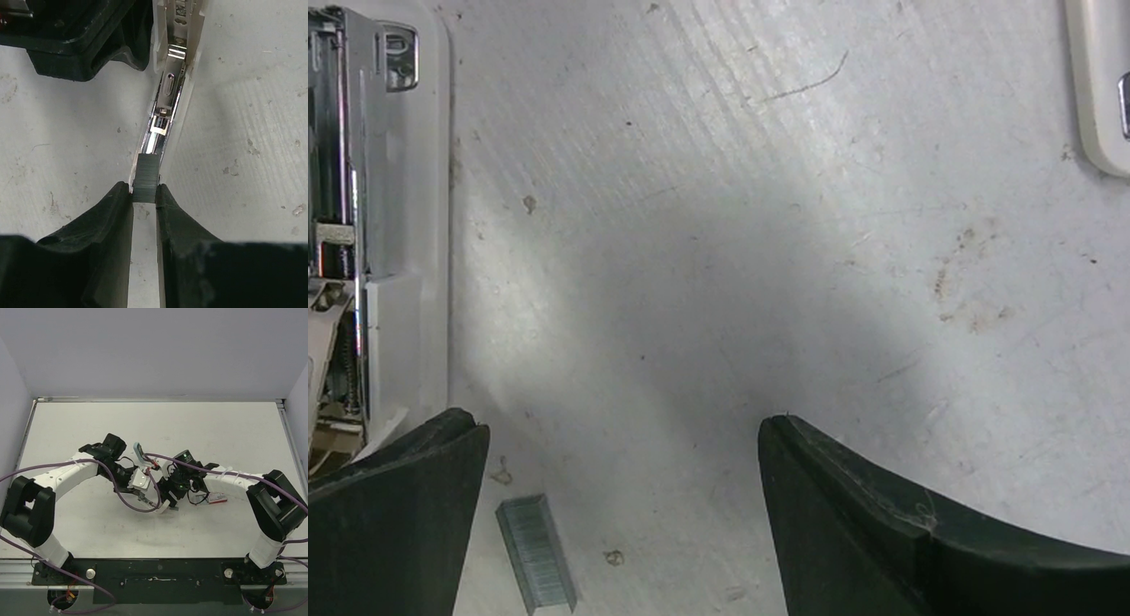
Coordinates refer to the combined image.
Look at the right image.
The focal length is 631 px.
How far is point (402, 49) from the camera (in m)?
0.145
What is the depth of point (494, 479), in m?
0.169
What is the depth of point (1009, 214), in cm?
13.6
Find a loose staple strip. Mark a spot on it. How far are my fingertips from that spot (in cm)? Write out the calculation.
Where the fingertips would meet: at (619, 423), depth: about 14.9 cm
Loose staple strip: at (536, 553), depth: about 17.1 cm
Ahead = object depth - fingertip depth = 17.1 - 14.9 = 2.2 cm
Right of the fingertips: about -2.3 cm
Down from the fingertips: about 3.8 cm
Straight-line distance = sqrt(ahead^2 + right^2 + down^2) = sqrt(2.2^2 + (-2.3)^2 + 3.8^2) = 5.0 cm
